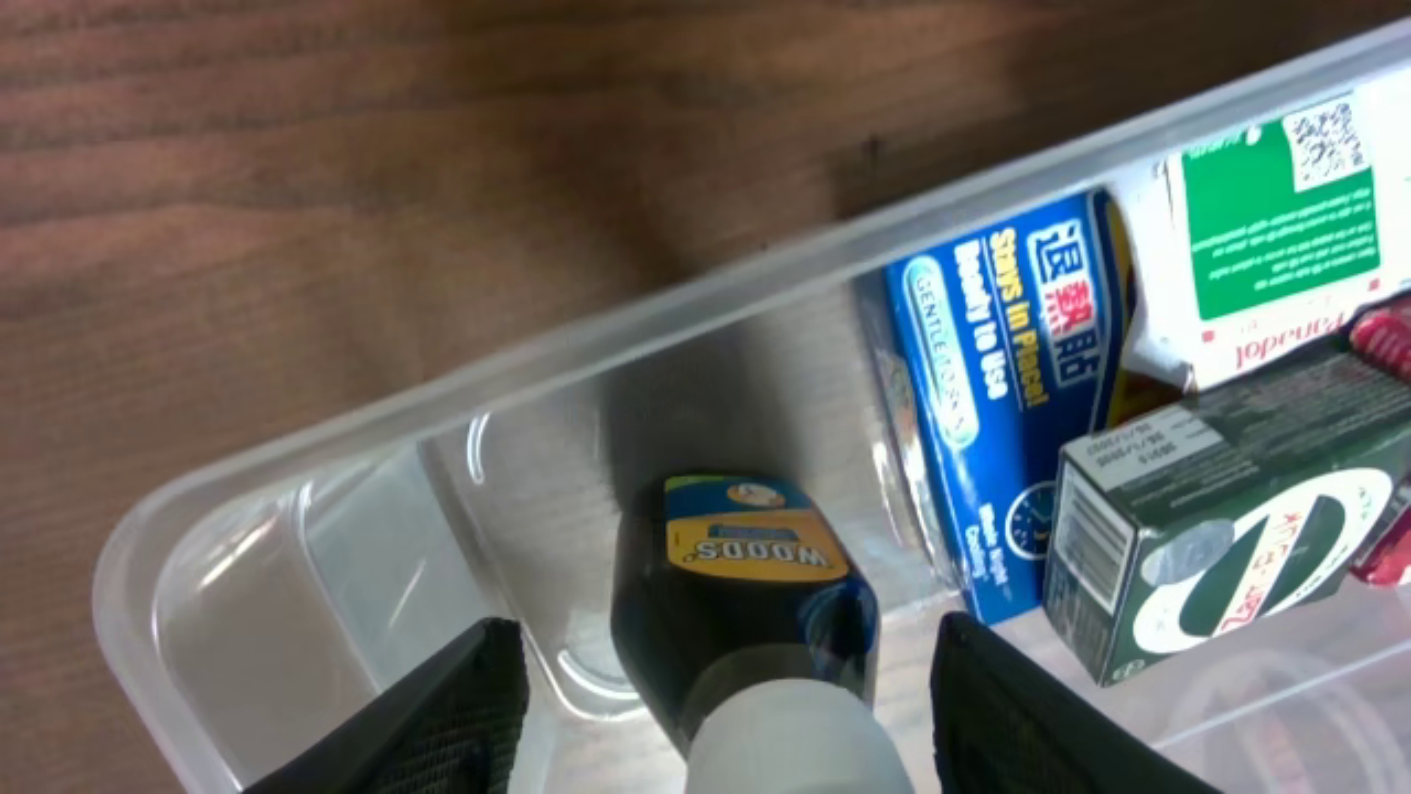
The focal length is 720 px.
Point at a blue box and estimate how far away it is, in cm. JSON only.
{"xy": [1010, 298], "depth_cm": 15.8}
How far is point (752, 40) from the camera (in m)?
0.172
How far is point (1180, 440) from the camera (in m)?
0.134
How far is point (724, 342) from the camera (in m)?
0.188
